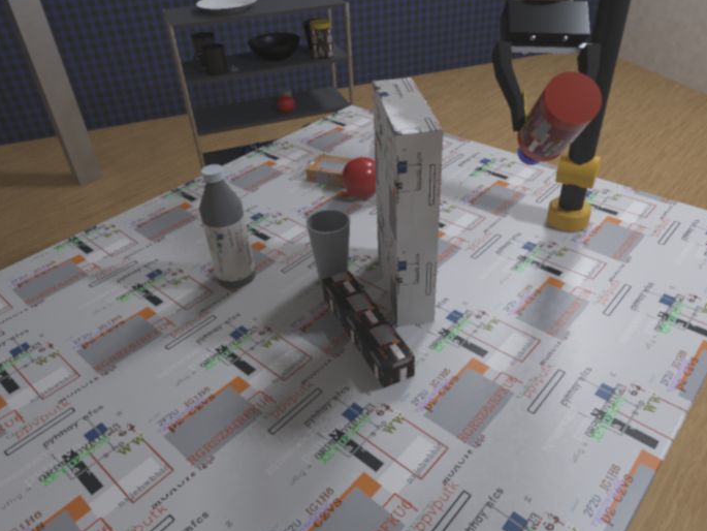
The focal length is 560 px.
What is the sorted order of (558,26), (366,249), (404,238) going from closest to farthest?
(558,26) < (404,238) < (366,249)

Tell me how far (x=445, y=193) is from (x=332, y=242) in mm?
360

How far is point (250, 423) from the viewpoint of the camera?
68.7cm

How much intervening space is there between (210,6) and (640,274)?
5.062 feet

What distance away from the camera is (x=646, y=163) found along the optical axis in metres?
2.61

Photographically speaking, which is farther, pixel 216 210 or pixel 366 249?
pixel 366 249

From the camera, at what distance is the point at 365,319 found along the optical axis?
765mm

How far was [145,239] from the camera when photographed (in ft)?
3.36

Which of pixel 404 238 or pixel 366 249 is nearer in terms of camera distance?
pixel 404 238

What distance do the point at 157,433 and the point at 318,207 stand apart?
0.53 m

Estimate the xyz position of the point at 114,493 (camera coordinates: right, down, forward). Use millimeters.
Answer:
(-263, 250, 622)

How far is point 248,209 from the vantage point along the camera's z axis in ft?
3.57

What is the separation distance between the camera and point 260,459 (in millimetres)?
646

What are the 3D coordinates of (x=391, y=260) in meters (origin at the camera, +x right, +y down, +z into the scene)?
(0.053, -0.006, 0.787)

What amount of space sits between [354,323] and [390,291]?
10.3 cm

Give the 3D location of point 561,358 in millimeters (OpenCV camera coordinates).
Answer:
(275, 123, 742)

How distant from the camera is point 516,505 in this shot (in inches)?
23.02

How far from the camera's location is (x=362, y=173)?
104.9 centimetres

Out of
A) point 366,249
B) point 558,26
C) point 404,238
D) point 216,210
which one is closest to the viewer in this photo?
point 558,26

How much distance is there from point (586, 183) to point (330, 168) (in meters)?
0.49

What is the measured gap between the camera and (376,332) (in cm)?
74.5

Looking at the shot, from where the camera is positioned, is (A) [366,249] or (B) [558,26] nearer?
(B) [558,26]

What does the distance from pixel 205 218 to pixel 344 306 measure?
0.24m
